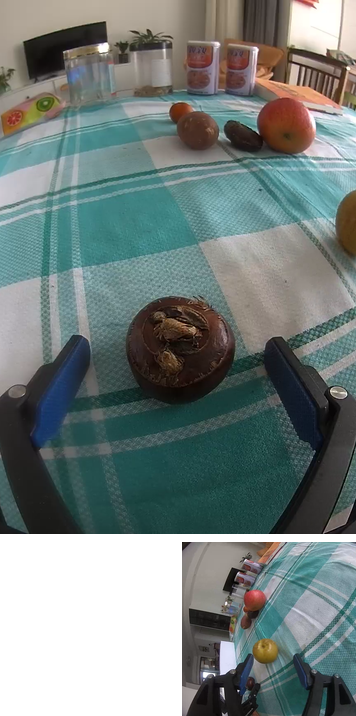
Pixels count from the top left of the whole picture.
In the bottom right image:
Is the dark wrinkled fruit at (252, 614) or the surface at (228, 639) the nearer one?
dark wrinkled fruit at (252, 614)
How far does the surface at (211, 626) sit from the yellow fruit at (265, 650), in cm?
379.8
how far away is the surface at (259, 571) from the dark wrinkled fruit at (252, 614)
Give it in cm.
30.5
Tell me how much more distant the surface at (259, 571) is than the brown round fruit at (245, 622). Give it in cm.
9.7
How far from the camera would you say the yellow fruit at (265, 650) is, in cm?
13.8
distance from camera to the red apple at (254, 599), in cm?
21.5
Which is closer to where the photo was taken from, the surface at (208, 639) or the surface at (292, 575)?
surface at (292, 575)
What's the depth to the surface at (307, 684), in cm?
5.8
